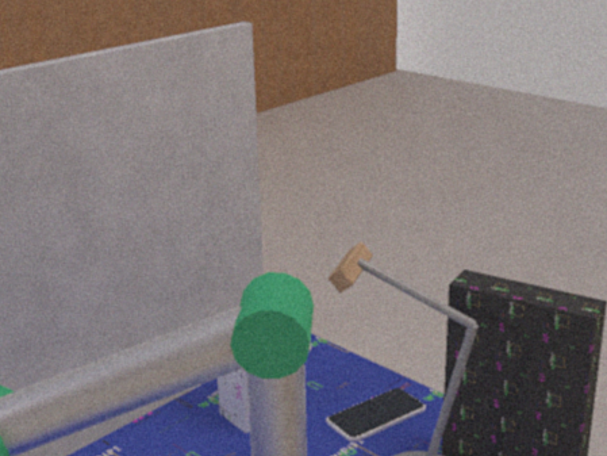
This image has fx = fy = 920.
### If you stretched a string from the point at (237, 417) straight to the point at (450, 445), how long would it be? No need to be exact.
About 0.3 m

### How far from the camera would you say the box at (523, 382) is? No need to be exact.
About 1.2 m

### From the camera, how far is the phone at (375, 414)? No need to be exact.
About 1.4 m

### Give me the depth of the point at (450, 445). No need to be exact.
About 1.3 m

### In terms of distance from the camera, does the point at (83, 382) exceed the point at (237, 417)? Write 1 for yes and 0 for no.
0

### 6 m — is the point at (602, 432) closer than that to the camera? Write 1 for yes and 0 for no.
1

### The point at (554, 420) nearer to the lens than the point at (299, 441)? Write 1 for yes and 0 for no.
0

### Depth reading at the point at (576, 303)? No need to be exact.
About 1.2 m

